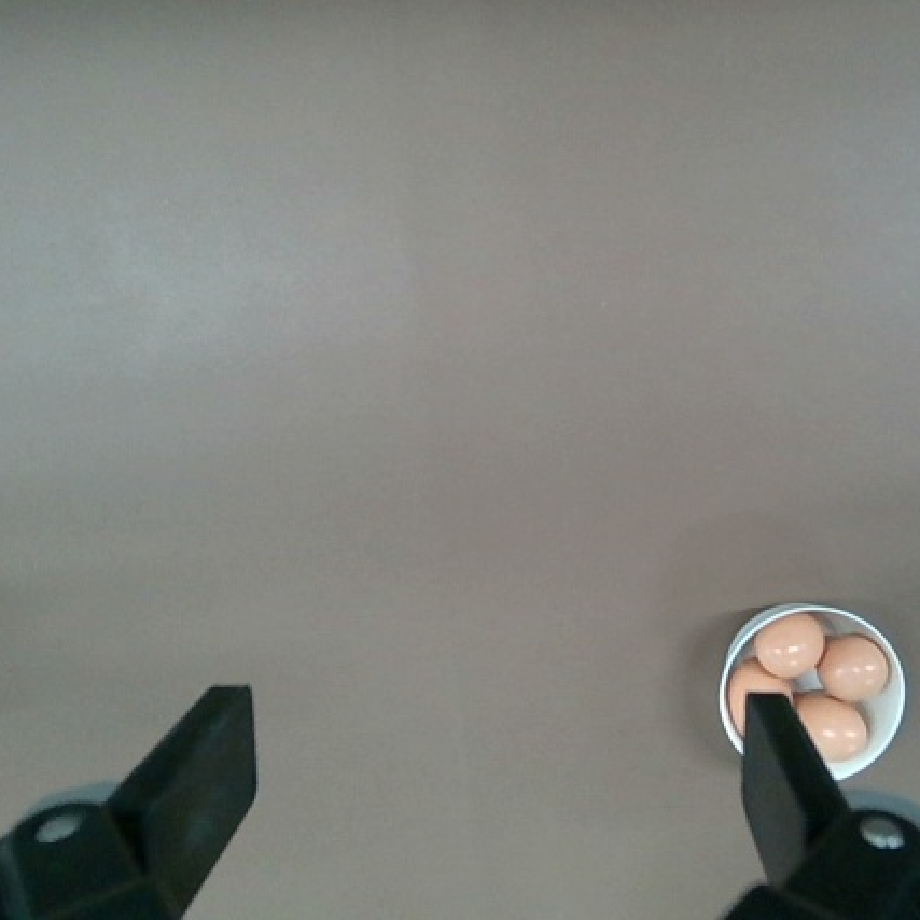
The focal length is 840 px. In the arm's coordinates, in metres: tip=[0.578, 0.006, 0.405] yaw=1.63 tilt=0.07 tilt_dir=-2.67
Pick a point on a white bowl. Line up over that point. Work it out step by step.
White bowl: at (884, 714)
Spot straight below the gripper: (557, 465)
Gap right in the image ≈ 0.206 m
Gap up in the image ≈ -0.155 m
Image right, in the arm's axes = (cos(yaw), sin(yaw)) = (cos(1.63), sin(1.63)) = (-0.059, 0.998)
Image up, in the arm's axes = (-sin(yaw), cos(yaw)) = (-0.998, -0.059)
Move = gap right * image right + gap up * image up = 0.206 * (-0.059, 0.998) + (-0.155) * (-0.998, -0.059) = (0.143, 0.215) m
Target = tip + move = (0.578, 0.006) + (0.143, 0.215) = (0.721, 0.221) m
Length of the move = sqrt(0.143^2 + 0.215^2) = 0.258 m
Lined up before the move (within 0.02 m)? 0.258 >= 0.02, so no
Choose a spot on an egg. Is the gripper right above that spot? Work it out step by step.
Egg: at (854, 671)
Spot straight below the gripper: (557, 465)
Gap right in the image ≈ 0.183 m
Gap up in the image ≈ -0.124 m
Image right, in the arm's axes = (cos(yaw), sin(yaw)) = (cos(1.63), sin(1.63)) = (-0.059, 0.998)
Image up, in the arm's axes = (-sin(yaw), cos(yaw)) = (-0.998, -0.059)
Move = gap right * image right + gap up * image up = 0.183 * (-0.059, 0.998) + (-0.124) * (-0.998, -0.059) = (0.113, 0.190) m
Target = tip + move = (0.578, 0.006) + (0.113, 0.190) = (0.691, 0.196) m
Length of the move = sqrt(0.113^2 + 0.190^2) = 0.221 m
Lined up (within 0.02 m)? 0.221 >= 0.02, so no
